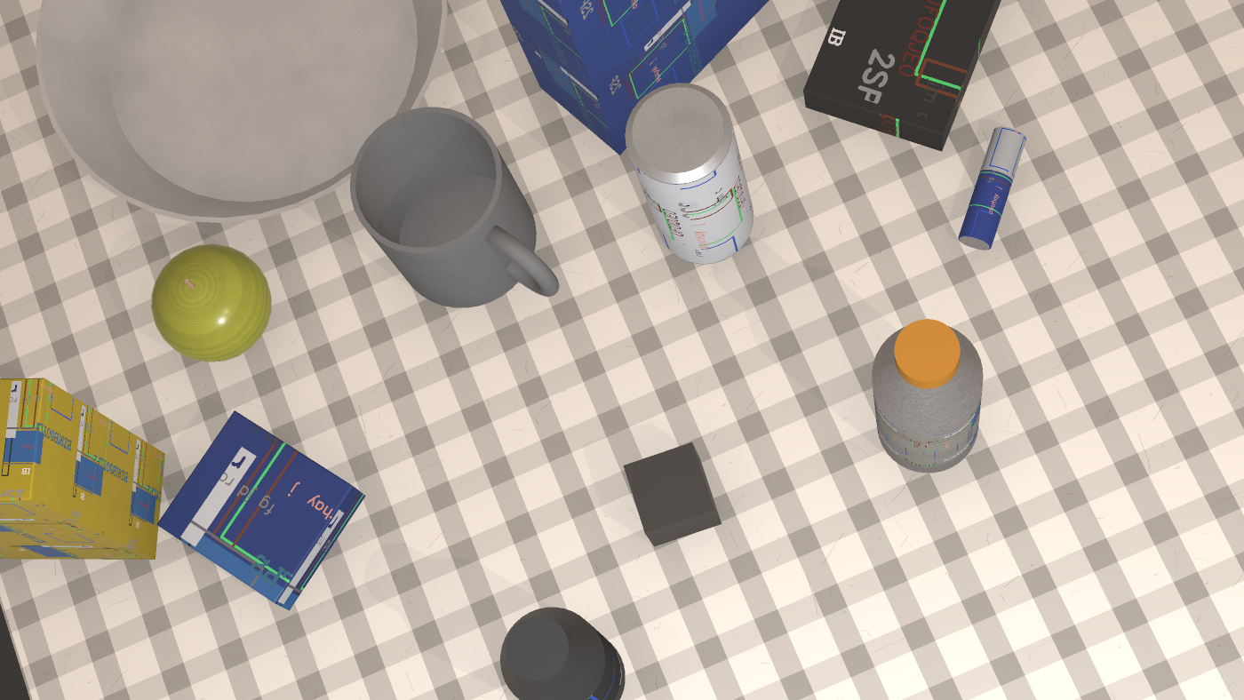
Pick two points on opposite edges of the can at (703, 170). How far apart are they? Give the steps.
Real size ≈ 5.1 cm
Endpoints: (641, 186), (741, 161)
Size in pixels = sqrt((741 - 641)^2 + (186 - 161)^2) = 103 px
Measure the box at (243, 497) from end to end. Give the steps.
Real size ≈ 8.5 cm
Endpoints: (196, 466), (326, 553)
Size in pixels = sqrt((326 - 196)^2 + (553 - 466)^2) = 156 px
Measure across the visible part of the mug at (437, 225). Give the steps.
Real size ≈ 7.7 cm
Endpoints: (386, 254), (515, 182)
Size in pixels = sqrt((515 - 386)^2 + (254 - 182)^2) = 148 px
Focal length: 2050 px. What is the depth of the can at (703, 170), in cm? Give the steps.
Distance = focal length * real size / size in pixels = 2050 * 5.1 / 103 = 101.5 cm
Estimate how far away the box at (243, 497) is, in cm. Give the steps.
Distance = focal length * real size / size in pixels = 2050 * 8.5 / 156 = 111.7 cm
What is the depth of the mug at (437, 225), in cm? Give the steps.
Distance = focal length * real size / size in pixels = 2050 * 7.7 / 148 = 106.7 cm
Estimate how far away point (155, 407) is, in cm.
114.3
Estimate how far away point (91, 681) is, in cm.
110.5
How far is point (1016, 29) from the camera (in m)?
1.131
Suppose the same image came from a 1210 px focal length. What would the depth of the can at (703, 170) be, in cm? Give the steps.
Distance = focal length * real size / size in pixels = 1210 * 5.1 / 103 = 59.9 cm
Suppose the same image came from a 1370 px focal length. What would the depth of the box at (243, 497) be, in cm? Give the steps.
Distance = focal length * real size / size in pixels = 1370 * 8.5 / 156 = 74.6 cm
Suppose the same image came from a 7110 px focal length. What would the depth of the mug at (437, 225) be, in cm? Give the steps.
Distance = focal length * real size / size in pixels = 7110 * 7.7 / 148 = 369.9 cm
